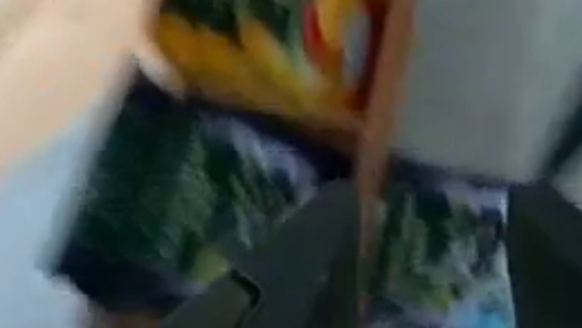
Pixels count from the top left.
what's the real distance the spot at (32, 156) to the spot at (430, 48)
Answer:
168mm.
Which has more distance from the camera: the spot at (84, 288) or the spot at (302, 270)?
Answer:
The spot at (84, 288).
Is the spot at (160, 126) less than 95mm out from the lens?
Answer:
No.
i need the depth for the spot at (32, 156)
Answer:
300mm.
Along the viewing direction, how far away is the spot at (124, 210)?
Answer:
220mm.
